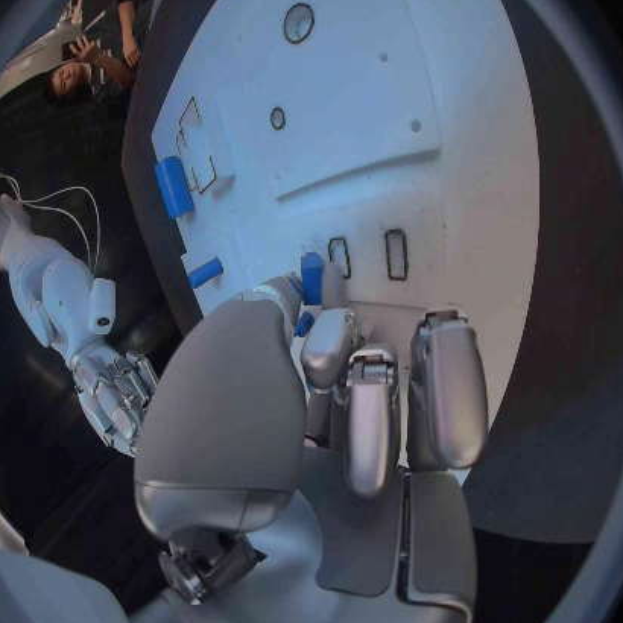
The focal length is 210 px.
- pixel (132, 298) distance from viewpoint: 0.836 metres.
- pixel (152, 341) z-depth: 0.974 metres.
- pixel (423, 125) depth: 0.075 metres.
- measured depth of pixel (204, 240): 0.232 metres.
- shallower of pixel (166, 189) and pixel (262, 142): Pixel (262, 142).
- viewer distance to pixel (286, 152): 0.121 metres.
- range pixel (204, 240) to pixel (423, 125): 0.244 metres.
